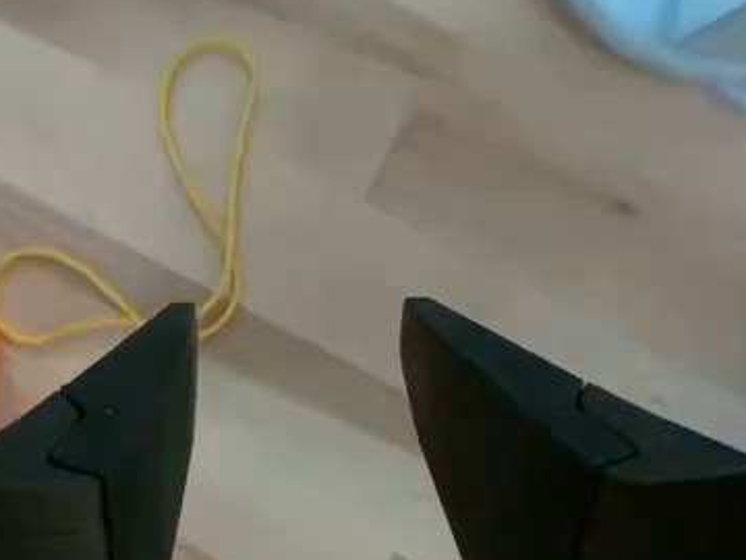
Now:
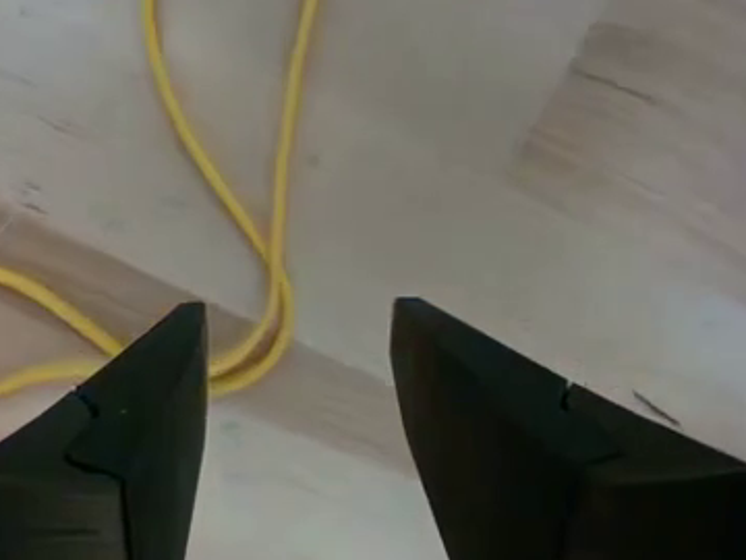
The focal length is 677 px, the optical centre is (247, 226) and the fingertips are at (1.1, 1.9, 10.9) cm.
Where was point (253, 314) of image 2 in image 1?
[213, 286]
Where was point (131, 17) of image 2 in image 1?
[154, 113]
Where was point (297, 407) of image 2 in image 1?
[243, 356]
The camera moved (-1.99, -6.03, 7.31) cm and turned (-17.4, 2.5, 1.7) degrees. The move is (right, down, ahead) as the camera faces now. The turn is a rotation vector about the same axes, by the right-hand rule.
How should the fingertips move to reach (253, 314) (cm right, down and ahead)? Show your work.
Match in image 1: (213, 286)
Lens distortion: small
Corrected for the turn = (213, 286) rotated by (17.4, -2.5, -1.7) degrees = (181, 79)
Parallax in y = 79 − 314 = -235 px
Pixels from centre = 79 − 226 = -147 px
Depth = (focal length × move down − pixels from centre × move ahead) / parallax = (677 × (-6.03) − (-147) × 7.31) / (-235) = (-4082.31 − (-1074.57)) / (-235) = -3007.74 / (-235) = 12.8 cm
Right of the camera = (x − centre x) × depth / focal length = (253 − 247) × 12.8 / 677 = 0.1 cm
Down from the camera = (y − centre y) × depth / focal length = (314 − 226) × 12.8 / 677 = 1.7 cm
Offset = (right, down, depth) − fingertips = (0.1, 1.7, 12.8) − (1.1, 1.9, 10.9) = (-1.0, -0.2, 1.9) cm
Is that point where the fingertips would close? no
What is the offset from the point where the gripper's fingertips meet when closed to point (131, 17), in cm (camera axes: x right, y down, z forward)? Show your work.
Match in image 1: (154, 113)
Lens distortion: small
Corrected for the turn = (154, 113) rotated by (17.4, -2.5, -1.7) degrees = (105, -115)
Parallax in y = -115 − 17 = -132 px
Pixels from centre = -115 − 226 = -341 px
Depth = (focal length × move down − pixels from centre × move ahead) / parallax = (677 × (-6.03) − (-341) × 7.31) / (-132) = (-4082.31 − (-2492.71)) / (-132) = -1589.6 / (-132) = 12.0 cm
Right of the camera = (x − centre x) × depth / focal length = (131 − 247) × 12.0 / 677 = -2.1 cm
Down from the camera = (y − centre y) × depth / focal length = (17 − 226) × 12.0 / 677 = -3.7 cm
Offset = (right, down, depth) − fingertips = (-2.1, -3.7, 12.0) − (1.1, 1.9, 10.9) = (-3.2, -5.6, 1.1) cm
Is that point where the fingertips would close? no
